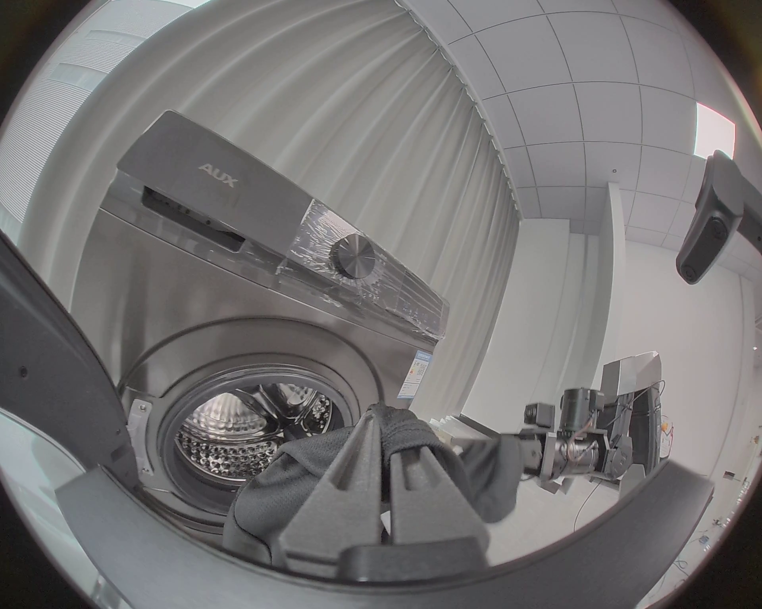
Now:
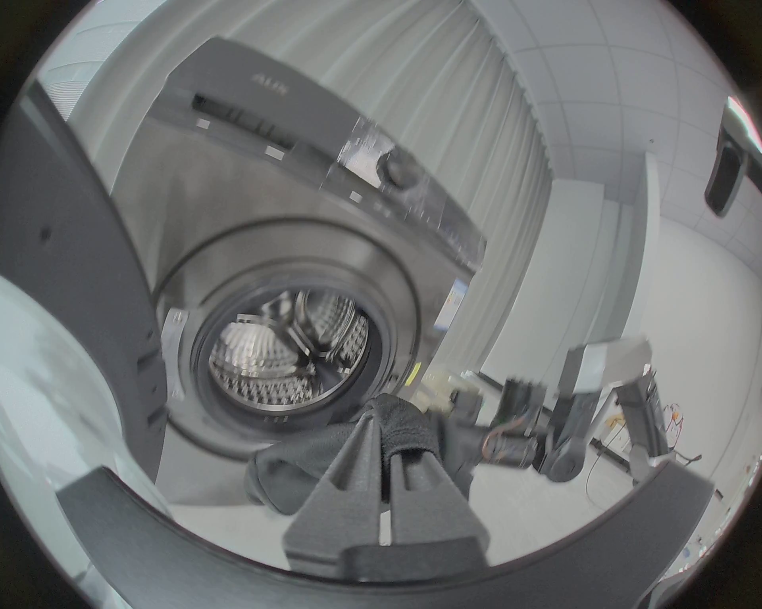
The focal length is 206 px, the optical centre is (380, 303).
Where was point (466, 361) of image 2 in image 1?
[444, 408]
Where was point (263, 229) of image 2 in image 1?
[217, 328]
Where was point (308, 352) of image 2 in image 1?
[277, 416]
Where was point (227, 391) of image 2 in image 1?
[194, 464]
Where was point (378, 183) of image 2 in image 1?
[330, 274]
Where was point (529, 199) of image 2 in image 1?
[497, 244]
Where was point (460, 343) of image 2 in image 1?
[437, 390]
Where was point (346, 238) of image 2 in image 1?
[300, 330]
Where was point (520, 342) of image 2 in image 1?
[498, 383]
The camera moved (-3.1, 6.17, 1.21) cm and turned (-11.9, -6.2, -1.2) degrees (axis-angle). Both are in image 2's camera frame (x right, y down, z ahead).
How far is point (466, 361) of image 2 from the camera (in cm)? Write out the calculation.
Match in image 1: (444, 408)
Lens distortion: too large to triangulate
Depth by eye ≈ 193.4 cm
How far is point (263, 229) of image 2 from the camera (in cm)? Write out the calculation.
Match in image 1: (217, 328)
Lens distortion: too large to triangulate
Depth by eye ≈ 19.5 cm
